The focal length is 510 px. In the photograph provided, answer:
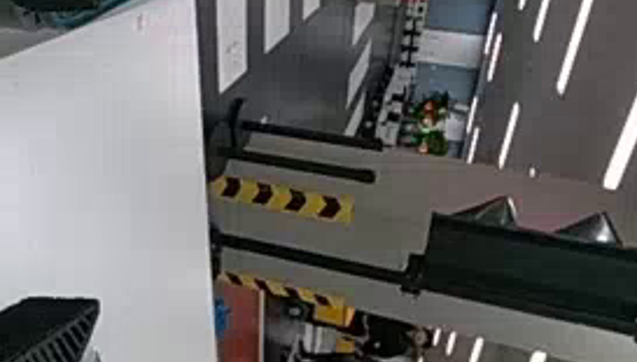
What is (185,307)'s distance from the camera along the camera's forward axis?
0.838m

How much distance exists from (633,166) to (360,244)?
8.012 feet

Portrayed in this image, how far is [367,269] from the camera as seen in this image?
6.197 ft

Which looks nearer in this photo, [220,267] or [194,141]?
[194,141]

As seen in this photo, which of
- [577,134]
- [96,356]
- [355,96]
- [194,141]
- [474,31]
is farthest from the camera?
[474,31]

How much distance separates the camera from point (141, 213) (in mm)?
638

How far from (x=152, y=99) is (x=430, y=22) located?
50.677ft

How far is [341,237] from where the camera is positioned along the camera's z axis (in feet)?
9.227

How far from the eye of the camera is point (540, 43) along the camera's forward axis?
7.866 metres

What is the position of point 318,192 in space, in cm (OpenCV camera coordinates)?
(-0.8, 6.4, 288.5)

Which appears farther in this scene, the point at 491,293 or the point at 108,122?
the point at 491,293

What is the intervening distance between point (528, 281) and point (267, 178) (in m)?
1.574

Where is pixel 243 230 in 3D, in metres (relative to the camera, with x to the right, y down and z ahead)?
(-0.441, 0.283, 2.946)

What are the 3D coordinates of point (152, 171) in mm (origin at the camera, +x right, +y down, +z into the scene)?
(-217, -12, 648)

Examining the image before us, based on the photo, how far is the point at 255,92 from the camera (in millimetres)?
3293

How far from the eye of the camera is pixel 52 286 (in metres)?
0.493

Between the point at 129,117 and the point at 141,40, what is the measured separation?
90mm

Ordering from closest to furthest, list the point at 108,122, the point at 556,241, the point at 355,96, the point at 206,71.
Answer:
the point at 108,122, the point at 556,241, the point at 206,71, the point at 355,96

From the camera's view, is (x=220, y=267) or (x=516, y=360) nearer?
(x=220, y=267)

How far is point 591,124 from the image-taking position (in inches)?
197.98

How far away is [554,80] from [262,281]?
5291 millimetres

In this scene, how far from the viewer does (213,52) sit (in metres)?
2.536

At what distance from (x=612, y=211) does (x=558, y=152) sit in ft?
10.683
